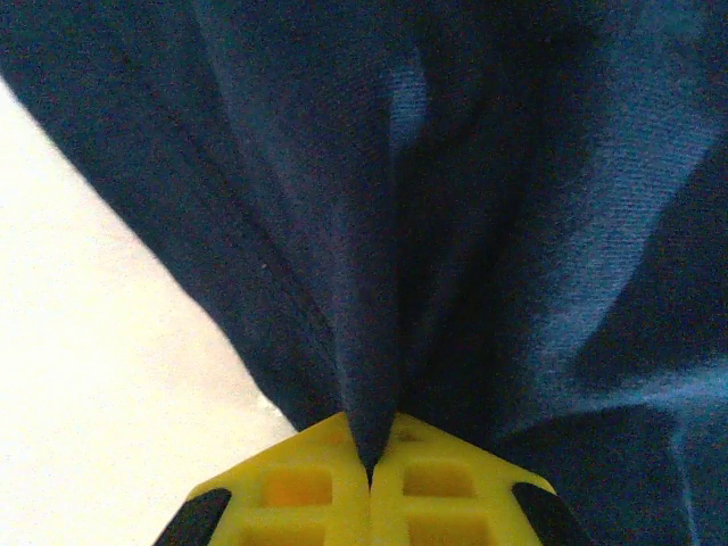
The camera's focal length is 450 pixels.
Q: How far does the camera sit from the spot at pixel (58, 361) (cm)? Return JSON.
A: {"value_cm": 11.2}
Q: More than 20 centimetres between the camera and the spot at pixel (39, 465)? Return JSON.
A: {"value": false}
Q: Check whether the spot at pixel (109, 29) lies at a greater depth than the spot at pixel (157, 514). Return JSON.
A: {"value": false}
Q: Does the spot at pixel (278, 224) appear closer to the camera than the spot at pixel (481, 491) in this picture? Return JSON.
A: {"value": false}
